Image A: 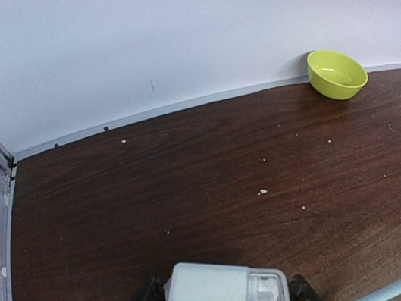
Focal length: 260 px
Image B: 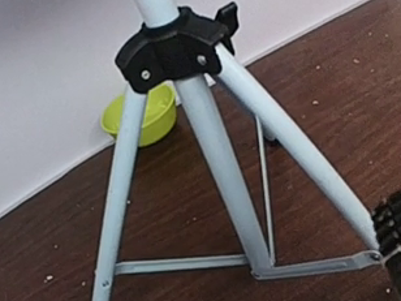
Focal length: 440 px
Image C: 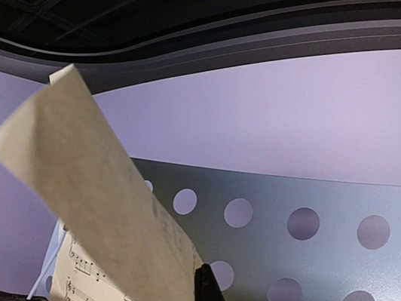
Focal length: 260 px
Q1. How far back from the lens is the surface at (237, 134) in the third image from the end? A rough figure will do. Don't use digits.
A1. three hundred sixty-nine millimetres

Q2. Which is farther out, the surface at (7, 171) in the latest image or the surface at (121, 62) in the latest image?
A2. the surface at (121, 62) in the latest image

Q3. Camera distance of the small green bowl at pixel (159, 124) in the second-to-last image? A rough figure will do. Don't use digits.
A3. five hundred eighty-seven millimetres

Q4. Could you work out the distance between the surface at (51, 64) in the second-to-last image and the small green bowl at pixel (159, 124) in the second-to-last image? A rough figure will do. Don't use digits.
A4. one hundred seventy-seven millimetres

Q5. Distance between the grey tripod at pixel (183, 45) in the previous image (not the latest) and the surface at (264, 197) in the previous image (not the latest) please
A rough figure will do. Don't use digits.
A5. two hundred ninety-eight millimetres

